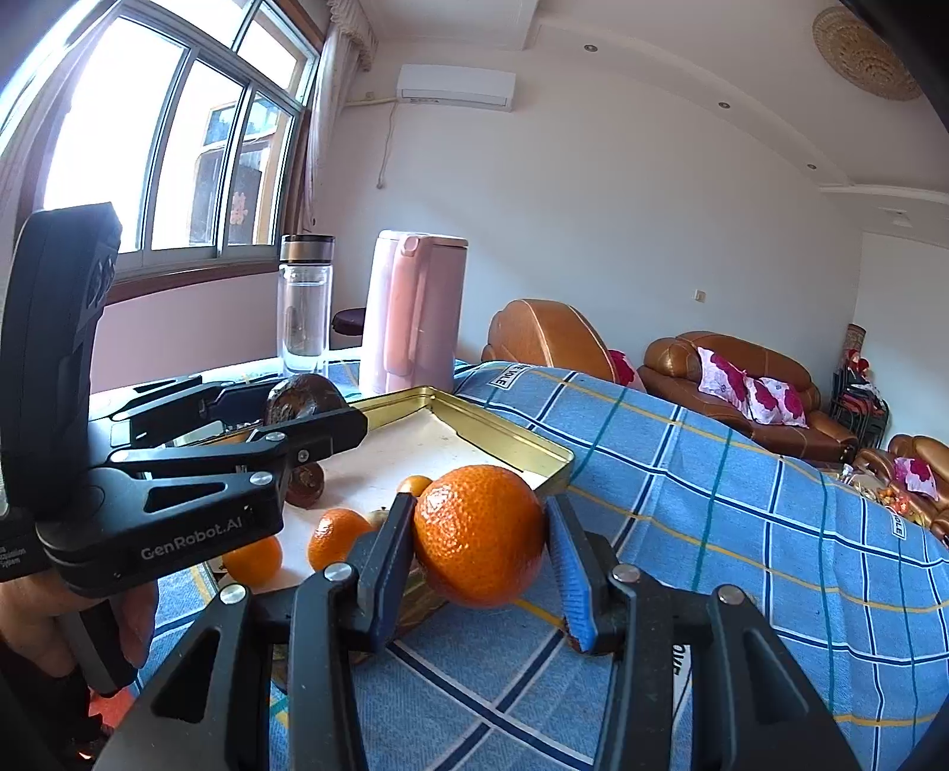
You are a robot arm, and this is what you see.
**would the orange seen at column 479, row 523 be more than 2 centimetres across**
yes

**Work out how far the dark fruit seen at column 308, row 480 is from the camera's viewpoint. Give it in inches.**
10.0 inches from the camera.

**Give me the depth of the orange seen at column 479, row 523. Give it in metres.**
About 0.095 metres.

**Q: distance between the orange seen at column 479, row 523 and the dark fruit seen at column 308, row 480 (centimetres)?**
Best guess: 20.7 centimetres.

